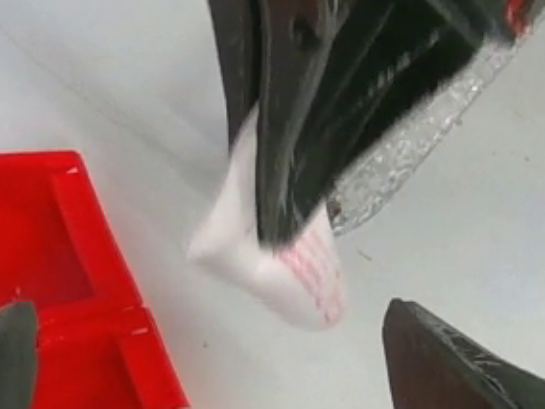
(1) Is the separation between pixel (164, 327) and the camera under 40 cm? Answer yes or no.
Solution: No
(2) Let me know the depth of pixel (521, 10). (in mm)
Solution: About 194 mm
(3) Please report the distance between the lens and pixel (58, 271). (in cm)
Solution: About 51.2 cm
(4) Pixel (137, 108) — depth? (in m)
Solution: About 0.539 m
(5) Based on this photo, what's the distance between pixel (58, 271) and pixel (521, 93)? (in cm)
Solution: About 32.8 cm
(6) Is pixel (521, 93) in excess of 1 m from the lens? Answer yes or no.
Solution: No
